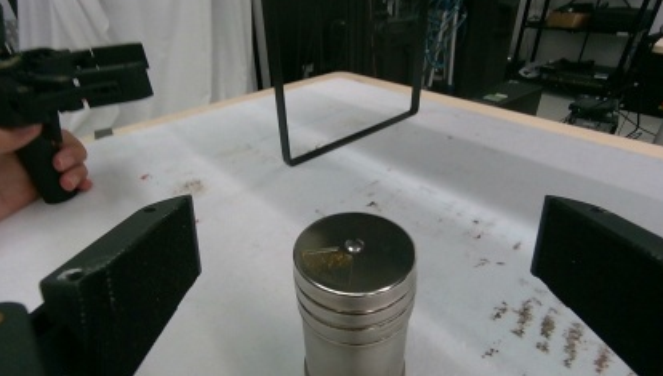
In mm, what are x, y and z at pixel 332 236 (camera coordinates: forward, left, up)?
(117, 0, -16)

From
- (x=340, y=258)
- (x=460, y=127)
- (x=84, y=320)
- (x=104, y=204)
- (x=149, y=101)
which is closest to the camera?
(x=84, y=320)

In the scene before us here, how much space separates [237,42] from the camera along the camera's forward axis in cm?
165.0

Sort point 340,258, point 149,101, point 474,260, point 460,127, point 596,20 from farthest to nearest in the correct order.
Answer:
point 596,20
point 149,101
point 460,127
point 474,260
point 340,258

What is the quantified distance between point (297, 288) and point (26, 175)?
0.287 metres

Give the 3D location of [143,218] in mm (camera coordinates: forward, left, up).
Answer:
(77, 42, -7)

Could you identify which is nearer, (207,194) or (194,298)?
(194,298)

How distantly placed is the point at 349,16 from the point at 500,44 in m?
1.370

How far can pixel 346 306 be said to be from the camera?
98 mm

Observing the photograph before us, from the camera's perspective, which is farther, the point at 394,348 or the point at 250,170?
the point at 250,170

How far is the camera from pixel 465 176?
0.302 metres

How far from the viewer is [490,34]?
209.3 centimetres

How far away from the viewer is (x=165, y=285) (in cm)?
7.7

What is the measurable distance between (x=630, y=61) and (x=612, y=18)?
305mm

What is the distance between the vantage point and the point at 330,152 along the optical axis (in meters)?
0.350

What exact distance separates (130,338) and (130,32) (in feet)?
5.629

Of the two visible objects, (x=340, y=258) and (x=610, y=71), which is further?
(x=610, y=71)

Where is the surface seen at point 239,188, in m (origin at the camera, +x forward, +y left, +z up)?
(0.298, 0.078, 0.000)

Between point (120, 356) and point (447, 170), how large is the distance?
0.291 m

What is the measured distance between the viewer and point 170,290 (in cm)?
7.8

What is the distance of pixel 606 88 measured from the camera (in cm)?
229.3

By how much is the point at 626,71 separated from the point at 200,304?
2942mm

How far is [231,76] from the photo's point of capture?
1.694 meters
